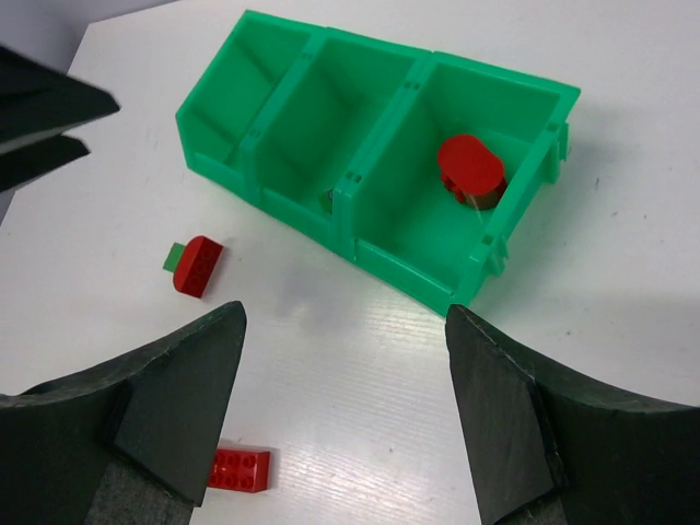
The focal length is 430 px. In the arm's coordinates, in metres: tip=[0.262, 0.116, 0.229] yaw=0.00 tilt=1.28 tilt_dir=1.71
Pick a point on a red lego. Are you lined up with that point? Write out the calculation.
Red lego: at (470, 167)
Spot straight below the gripper: (466, 378)
Error right in the image ≈ 0.025 m
Error up in the image ≈ 0.157 m
Image right, in the arm's axes = (cos(yaw), sin(yaw)) = (cos(0.00), sin(0.00)) = (1.000, 0.000)
Image up, in the arm's axes = (-sin(yaw), cos(yaw)) = (0.000, 1.000)
Move = error right × image right + error up × image up = 0.025 × (1.000, 0.000) + 0.157 × (0.000, 1.000) = (0.025, 0.157) m
New position = tip + move = (0.262, 0.116) + (0.025, 0.157) = (0.287, 0.273) m
Length of the move = √(0.025² + 0.157²) = 0.159 m
Lined up (within 0.02 m)? 0.159 ≥ 0.02, so no
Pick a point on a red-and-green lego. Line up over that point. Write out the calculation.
Red-and-green lego: at (195, 265)
Spot straight below the gripper: (466, 378)
Error right in the image ≈ -0.259 m
Error up in the image ≈ 0.118 m
Image right, in the arm's axes = (cos(yaw), sin(yaw)) = (cos(0.00), sin(0.00)) = (1.000, 0.000)
Image up, in the arm's axes = (-sin(yaw), cos(yaw)) = (0.000, 1.000)
Move = error right × image right + error up × image up = -0.259 × (1.000, 0.000) + 0.118 × (0.000, 1.000) = (-0.259, 0.118) m
New position = tip + move = (0.262, 0.116) + (-0.259, 0.118) = (0.003, 0.234) m
Length of the move = √((-0.259)² + 0.118²) = 0.285 m
Already lined up (within 0.02 m)? 0.285 ≥ 0.02, so no
